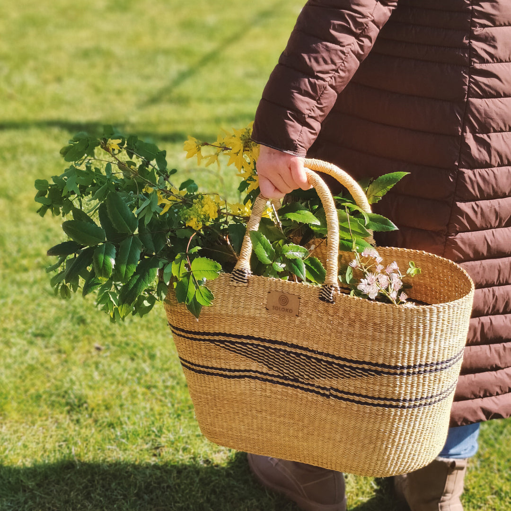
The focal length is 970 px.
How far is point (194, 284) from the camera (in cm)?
142.2
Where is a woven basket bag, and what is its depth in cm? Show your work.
Location: (325, 359)
Edges: (180, 354), (461, 362)
Apparent size = sqrt((461 - 180)^2 + (362 - 354)^2) = 281 px
Actual size: about 42.0 cm
Depth = focal length * actual size / apparent size = 970 * 42.0 / 281 = 145.0 cm
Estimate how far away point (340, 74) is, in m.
1.40
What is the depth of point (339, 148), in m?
1.56
